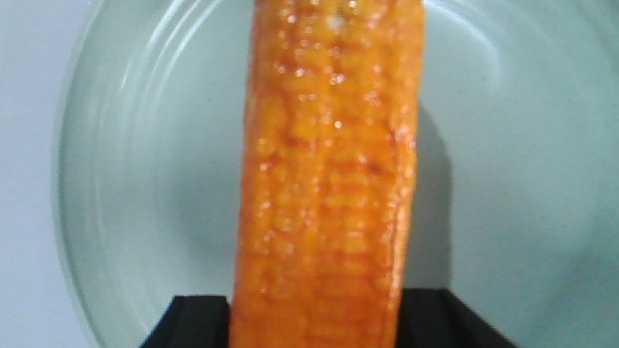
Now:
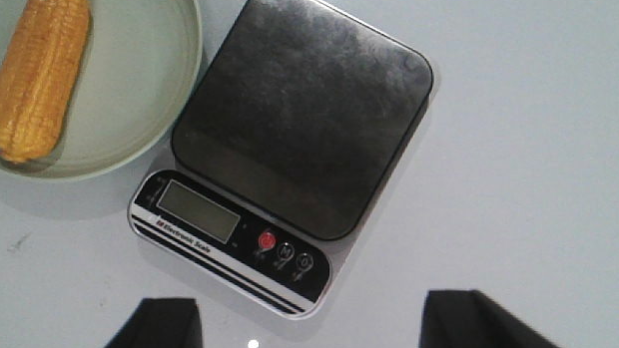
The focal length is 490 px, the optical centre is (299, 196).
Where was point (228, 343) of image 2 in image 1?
out of view
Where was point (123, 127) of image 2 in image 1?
[537, 327]
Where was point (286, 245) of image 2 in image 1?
out of view
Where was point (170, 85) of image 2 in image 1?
out of view
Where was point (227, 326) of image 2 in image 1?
out of view
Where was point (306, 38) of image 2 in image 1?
out of view
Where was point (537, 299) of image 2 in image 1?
out of view
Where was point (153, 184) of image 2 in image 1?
out of view
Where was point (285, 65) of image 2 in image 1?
out of view
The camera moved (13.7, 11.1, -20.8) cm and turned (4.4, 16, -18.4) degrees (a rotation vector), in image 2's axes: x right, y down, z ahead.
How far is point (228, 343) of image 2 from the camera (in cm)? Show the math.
Match in image 1: out of view, so can't triangulate
Depth by eye ≈ 34.6 cm
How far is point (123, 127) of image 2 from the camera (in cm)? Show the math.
Match in image 1: (537, 327)
Lens distortion: small
Corrected for the turn = (537, 327) rotated by (-4.4, -16, 18.4) degrees = (336, 401)
Parallax in y = 401 − 127 = 274 px
Pixels from centre = 401 − 196 = 205 px
Depth = (focal length × move down − pixels from centre × move ahead) ÷ parallax = (490 × 11.1 − 205 × (-20.8)) ÷ 274 = (5439 − (-4264)) ÷ 274 = 9703 ÷ 274 = 35.4 cm
